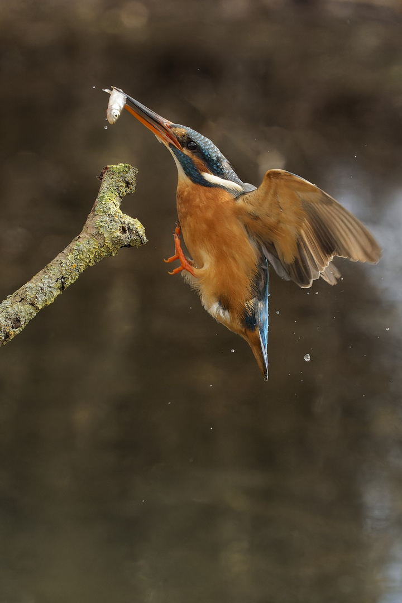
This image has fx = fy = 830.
the depth at the kingfisher at (249, 231) (centimeters)? Answer in JSON.

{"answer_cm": 42.9}

